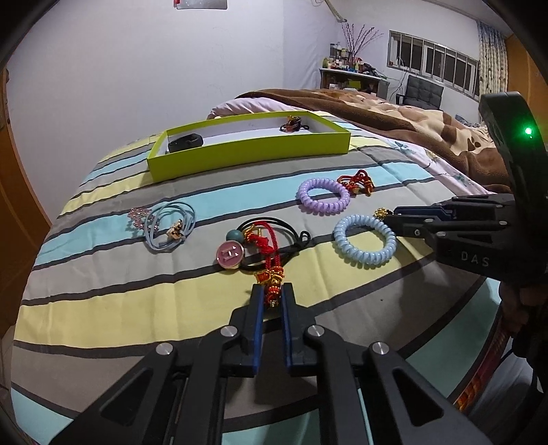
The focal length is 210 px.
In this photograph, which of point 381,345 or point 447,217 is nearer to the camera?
point 381,345

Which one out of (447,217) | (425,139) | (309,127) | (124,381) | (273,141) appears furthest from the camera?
(425,139)

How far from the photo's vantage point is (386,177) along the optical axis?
23.7cm

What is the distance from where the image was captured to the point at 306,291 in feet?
0.424

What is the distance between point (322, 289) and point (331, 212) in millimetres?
80

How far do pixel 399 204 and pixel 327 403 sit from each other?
215 mm

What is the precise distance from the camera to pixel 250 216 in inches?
7.20

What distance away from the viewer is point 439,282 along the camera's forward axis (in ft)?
0.408

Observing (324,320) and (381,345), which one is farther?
(324,320)

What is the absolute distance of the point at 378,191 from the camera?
0.213 m

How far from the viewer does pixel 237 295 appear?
0.420 ft

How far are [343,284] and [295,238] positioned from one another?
0.053m

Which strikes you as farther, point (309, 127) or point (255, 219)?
point (309, 127)

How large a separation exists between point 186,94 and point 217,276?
1394 mm

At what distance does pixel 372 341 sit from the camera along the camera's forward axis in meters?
0.101

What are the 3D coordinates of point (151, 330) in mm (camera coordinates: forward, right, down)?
(107, -74, 60)

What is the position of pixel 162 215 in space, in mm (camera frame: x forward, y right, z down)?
(186, -106, -19)

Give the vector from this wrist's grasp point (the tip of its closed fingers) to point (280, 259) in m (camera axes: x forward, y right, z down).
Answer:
(0.014, 0.007, -0.018)

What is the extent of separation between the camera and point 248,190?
0.693 ft

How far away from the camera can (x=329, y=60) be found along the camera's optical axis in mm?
1738

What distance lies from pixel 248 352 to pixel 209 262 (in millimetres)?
89

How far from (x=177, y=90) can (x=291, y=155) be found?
1.233m

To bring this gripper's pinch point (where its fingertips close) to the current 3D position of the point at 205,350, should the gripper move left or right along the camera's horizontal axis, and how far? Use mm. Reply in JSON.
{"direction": "left", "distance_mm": 23}

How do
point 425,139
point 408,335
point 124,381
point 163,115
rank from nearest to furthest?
point 124,381 < point 408,335 < point 425,139 < point 163,115

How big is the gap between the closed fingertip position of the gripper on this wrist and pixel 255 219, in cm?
6.8

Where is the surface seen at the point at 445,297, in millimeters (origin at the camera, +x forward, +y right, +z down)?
(114, 133, 48)

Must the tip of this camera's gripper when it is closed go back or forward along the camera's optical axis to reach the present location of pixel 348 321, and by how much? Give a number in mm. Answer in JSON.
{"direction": "back", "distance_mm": 19}
